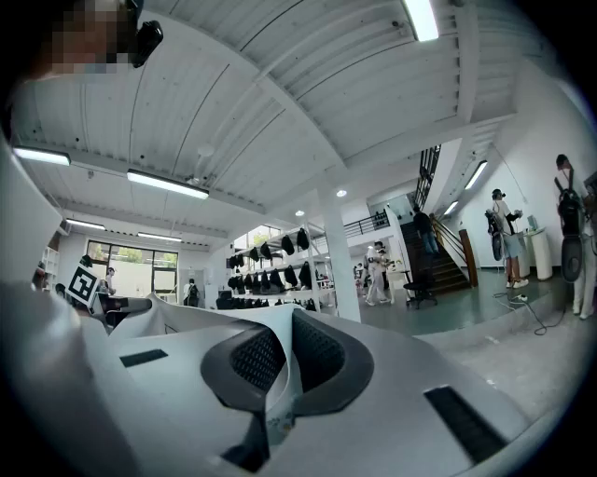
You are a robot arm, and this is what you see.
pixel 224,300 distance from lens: 2.6 m.
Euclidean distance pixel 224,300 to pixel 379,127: 3.9 m.
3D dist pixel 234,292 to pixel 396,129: 3.8 m.
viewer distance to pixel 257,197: 2.7 m.
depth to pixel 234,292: 2.6 m.
